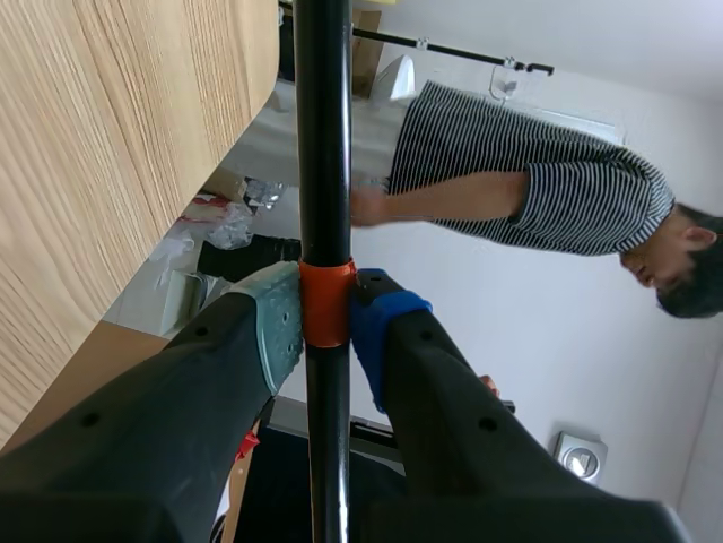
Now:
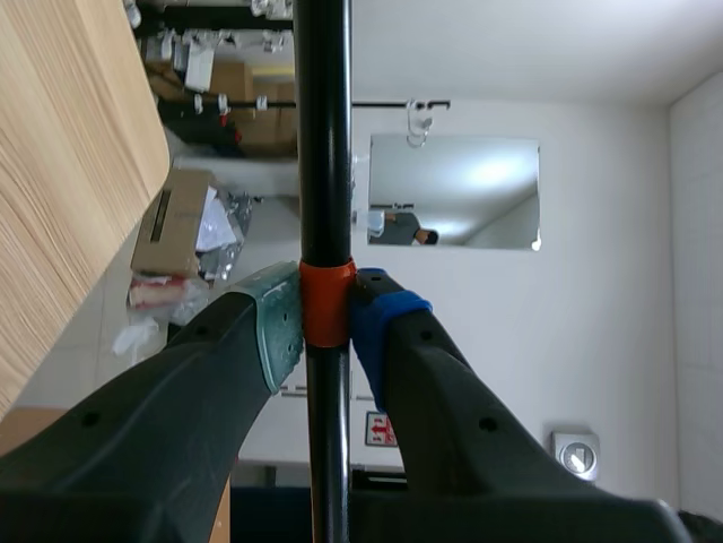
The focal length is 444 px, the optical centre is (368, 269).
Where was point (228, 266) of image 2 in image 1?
[274, 197]
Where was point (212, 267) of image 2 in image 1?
[258, 195]
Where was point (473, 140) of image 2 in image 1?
[555, 116]
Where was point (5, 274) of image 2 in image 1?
[89, 190]
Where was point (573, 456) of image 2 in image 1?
[576, 460]
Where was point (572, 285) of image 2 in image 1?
[620, 291]
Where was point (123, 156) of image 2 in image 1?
[236, 59]
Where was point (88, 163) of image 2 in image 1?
[201, 59]
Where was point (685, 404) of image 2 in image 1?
[705, 437]
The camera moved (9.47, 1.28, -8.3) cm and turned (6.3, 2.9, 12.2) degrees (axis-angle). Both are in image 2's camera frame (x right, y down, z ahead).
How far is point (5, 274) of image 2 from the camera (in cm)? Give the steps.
Same point in image 1: (89, 190)
Lens distortion: too large to triangulate
Estimated depth ≈ 30.5 cm
